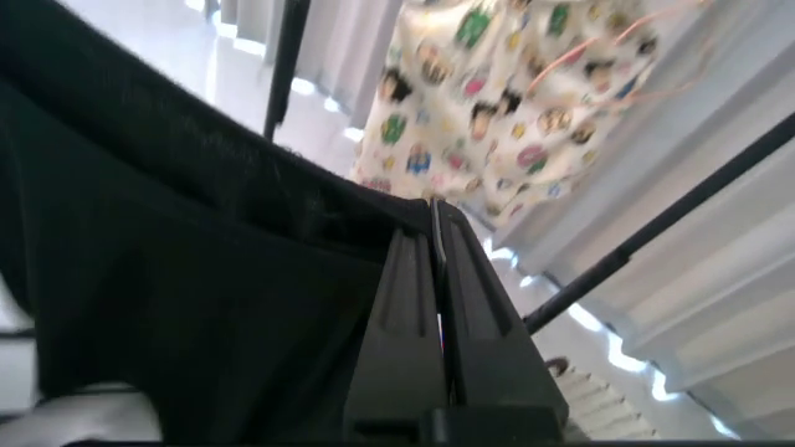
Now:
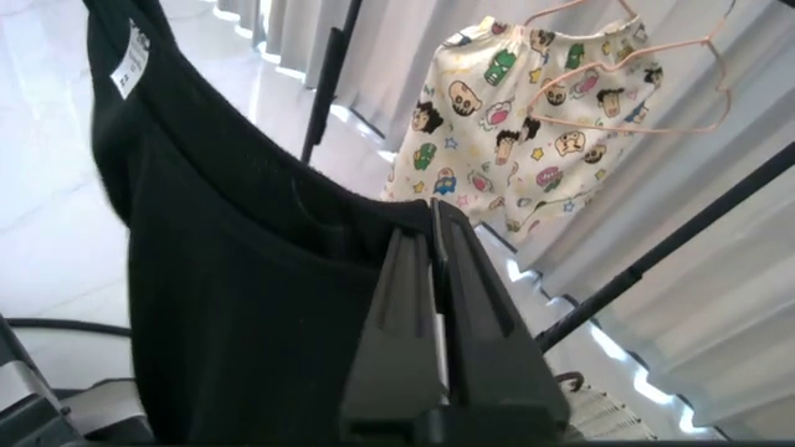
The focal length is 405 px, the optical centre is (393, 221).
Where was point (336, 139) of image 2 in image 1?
[300, 119]
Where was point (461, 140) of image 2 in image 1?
[433, 113]
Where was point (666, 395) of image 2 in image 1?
[640, 362]
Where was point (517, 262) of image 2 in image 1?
[493, 239]
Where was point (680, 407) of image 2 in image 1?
[652, 374]
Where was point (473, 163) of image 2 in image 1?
[448, 139]
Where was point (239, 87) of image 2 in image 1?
[192, 62]
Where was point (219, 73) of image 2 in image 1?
[169, 48]
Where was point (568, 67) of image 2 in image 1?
[551, 33]
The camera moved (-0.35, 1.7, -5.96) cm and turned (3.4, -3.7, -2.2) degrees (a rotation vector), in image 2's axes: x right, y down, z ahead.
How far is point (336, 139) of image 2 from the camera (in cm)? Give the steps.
Same point in image 1: (300, 119)
Lens distortion: small
Corrected for the turn = (300, 119) rotated by (-3.4, 3.7, 2.2) degrees = (332, 142)
Disparity in x = 332 − 336 = -4 px, too small to triangulate
Depth ≈ 175.2 cm
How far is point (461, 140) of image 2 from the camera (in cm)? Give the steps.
Same point in image 1: (433, 113)
Lens distortion: small
Corrected for the turn = (433, 113) rotated by (-3.4, 3.7, 2.2) degrees = (463, 140)
Disparity in x = 463 − 461 = 2 px, too small to triangulate
Depth ≈ 62.8 cm
